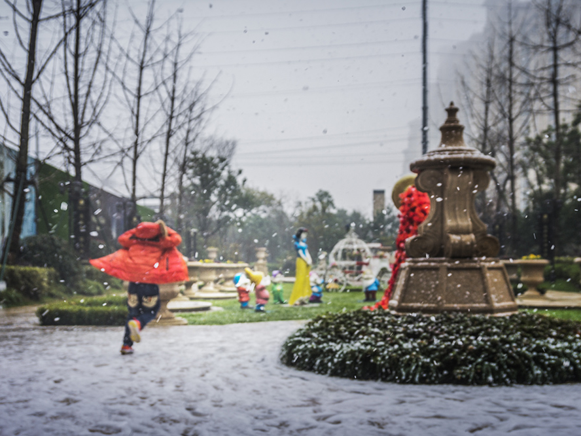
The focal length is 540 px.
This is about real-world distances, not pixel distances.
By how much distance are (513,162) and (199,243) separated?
15.4 metres

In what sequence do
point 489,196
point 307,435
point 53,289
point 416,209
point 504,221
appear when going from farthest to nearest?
point 489,196 → point 504,221 → point 53,289 → point 416,209 → point 307,435

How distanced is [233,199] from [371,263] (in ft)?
35.2

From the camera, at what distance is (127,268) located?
6.47 metres

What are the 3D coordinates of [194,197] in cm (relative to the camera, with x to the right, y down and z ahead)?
(-480, -103, 2728)

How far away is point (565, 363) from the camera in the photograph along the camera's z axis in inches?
181

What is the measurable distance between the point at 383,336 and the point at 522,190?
83.3 ft

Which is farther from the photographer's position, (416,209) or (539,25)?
(539,25)

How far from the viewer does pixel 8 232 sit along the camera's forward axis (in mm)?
13548

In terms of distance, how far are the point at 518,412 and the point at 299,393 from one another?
1.61 m

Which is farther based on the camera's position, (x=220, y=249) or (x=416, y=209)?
(x=220, y=249)

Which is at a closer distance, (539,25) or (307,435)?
(307,435)

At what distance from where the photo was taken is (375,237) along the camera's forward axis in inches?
1229

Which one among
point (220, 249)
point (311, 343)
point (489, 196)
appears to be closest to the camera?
point (311, 343)

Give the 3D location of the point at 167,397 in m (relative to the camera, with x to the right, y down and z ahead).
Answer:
(-0.96, 1.39, 4.22)

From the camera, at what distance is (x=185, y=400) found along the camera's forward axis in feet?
13.6

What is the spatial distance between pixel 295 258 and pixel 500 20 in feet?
58.8

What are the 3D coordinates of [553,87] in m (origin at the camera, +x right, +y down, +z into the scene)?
(8.84, -4.39, 18.14)

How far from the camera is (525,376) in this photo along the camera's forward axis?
4.50 m

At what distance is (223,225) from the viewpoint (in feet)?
96.4

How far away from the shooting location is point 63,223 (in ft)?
61.9

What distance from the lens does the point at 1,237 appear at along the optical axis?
15440mm

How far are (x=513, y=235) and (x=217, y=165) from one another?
1419cm
